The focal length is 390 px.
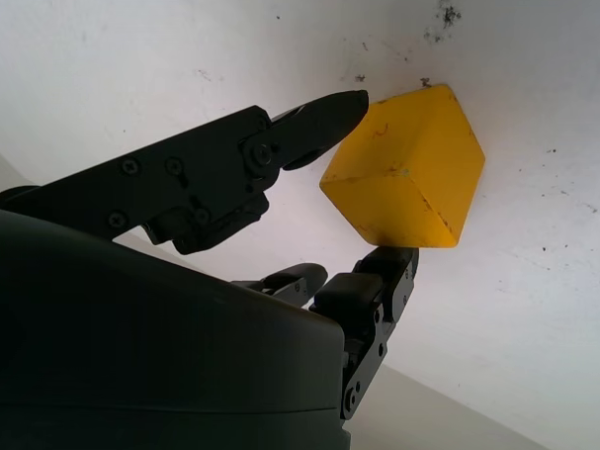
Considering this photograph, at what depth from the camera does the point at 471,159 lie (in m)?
0.166

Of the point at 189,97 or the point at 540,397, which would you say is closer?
the point at 189,97

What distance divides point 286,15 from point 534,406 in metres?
0.454

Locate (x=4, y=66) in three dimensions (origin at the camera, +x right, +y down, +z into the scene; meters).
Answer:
(-0.296, -0.159, 0.397)

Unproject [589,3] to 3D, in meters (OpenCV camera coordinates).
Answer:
(0.085, -0.065, 0.110)

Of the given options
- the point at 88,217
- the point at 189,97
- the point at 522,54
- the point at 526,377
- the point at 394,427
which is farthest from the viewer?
the point at 394,427

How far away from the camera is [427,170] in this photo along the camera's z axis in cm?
14.2

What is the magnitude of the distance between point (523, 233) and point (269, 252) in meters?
0.284

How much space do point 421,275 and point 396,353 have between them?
0.230 m

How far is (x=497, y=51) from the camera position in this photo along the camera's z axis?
13.6cm

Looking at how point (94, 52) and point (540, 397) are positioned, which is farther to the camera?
point (540, 397)

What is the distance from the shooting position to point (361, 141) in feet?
0.549

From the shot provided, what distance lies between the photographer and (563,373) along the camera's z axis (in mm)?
311

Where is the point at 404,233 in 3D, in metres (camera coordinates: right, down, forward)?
(0.044, 0.004, 0.160)

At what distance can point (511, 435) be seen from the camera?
0.516 m

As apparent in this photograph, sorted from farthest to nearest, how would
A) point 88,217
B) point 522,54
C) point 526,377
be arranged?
point 526,377 → point 522,54 → point 88,217

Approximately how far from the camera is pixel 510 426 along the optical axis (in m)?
0.510

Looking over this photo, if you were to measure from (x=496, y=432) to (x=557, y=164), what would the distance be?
19.65 inches

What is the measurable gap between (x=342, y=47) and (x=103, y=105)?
0.873 feet

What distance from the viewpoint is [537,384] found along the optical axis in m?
0.354

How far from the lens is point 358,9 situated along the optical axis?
151 mm

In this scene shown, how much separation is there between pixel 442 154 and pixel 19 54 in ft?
1.285

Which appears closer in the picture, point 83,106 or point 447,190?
point 447,190
